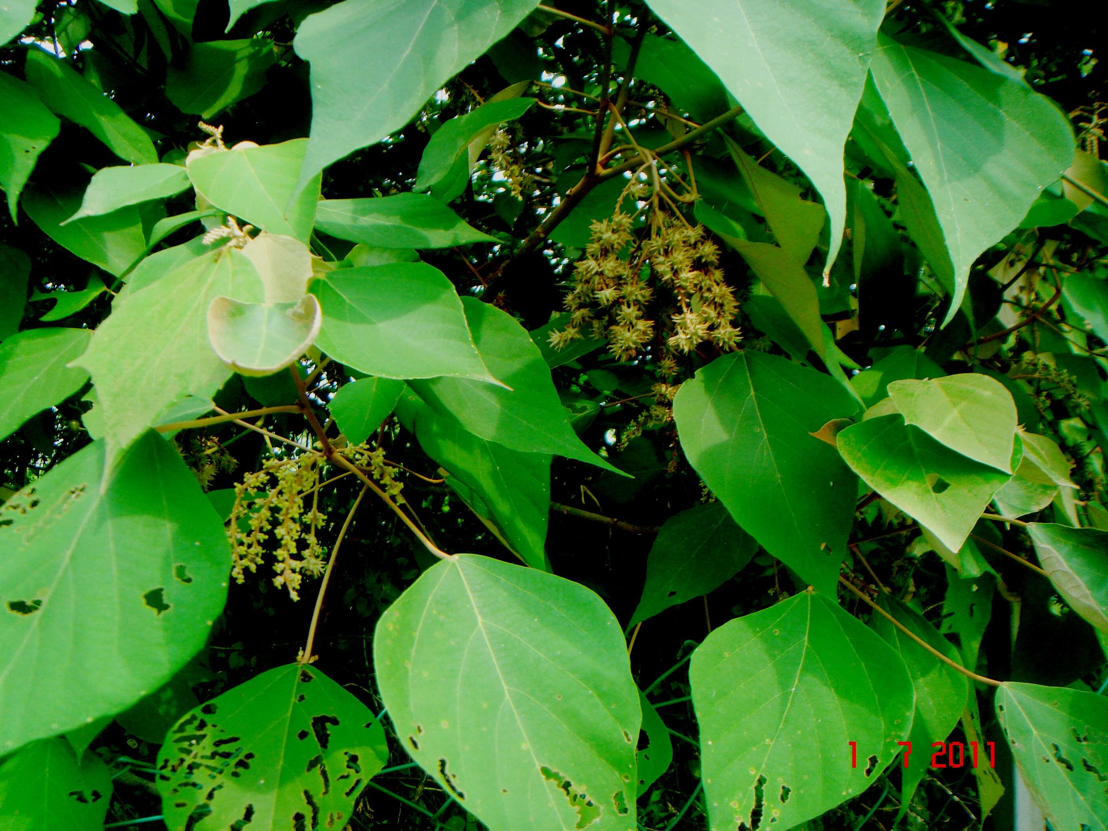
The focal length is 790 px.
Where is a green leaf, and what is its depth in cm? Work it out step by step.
Pixel: (971, 145)
Opposite edges: (882, 34), (1013, 227)
Span in the image = √((1013 - 882)² + (227 - 34)²) = 233 px
Real span ≈ 9.1 cm
Depth = focal length · real span / span in the image = 790 · 9.1 / 233 = 30.9 cm
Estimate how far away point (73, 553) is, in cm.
28.5
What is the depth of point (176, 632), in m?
0.28
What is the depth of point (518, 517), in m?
0.38
